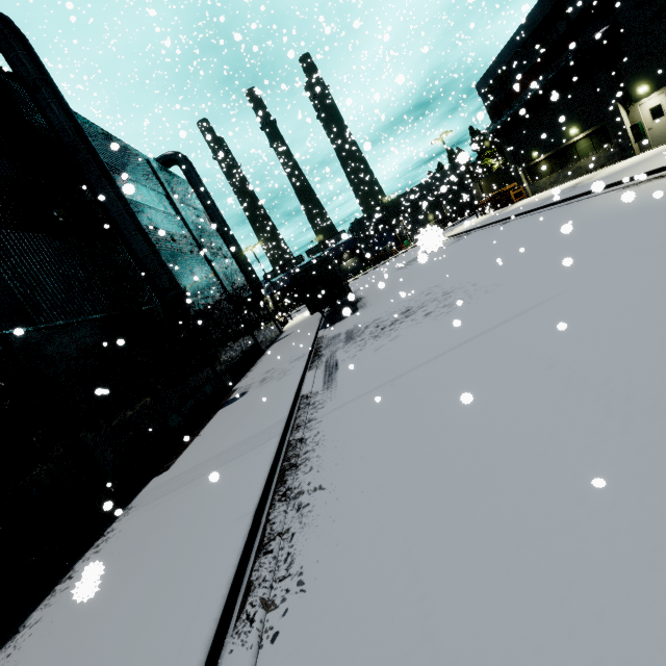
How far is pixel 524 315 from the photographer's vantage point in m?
7.07

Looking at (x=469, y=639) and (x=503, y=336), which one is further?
(x=503, y=336)

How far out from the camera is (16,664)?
445 centimetres

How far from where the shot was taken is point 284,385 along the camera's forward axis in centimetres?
1132

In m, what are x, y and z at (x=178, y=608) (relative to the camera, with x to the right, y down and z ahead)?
(-1.77, 3.15, 3.81)

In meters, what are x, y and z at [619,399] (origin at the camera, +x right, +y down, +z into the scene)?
(3.17, 0.73, 3.68)

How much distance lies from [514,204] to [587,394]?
32.2 meters

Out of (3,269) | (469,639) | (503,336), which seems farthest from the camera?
(3,269)

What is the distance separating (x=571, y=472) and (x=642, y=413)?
1.02 m

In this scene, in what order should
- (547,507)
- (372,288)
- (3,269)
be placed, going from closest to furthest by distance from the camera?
(547,507) → (3,269) → (372,288)

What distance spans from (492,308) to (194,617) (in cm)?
833

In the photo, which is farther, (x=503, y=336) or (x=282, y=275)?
(x=282, y=275)

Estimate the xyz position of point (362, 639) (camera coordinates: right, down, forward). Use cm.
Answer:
(24, 252, 274)

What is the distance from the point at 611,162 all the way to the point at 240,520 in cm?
2914

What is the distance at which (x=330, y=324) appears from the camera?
2200cm

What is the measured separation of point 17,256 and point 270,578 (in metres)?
10.7

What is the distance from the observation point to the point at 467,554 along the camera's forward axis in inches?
116

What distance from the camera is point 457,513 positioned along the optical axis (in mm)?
3383

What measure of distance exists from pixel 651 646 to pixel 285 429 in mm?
6438

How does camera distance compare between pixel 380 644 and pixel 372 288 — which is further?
pixel 372 288

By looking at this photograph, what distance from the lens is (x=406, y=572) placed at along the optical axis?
3.08m

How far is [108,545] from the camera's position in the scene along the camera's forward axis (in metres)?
6.50

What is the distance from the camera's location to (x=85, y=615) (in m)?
4.67
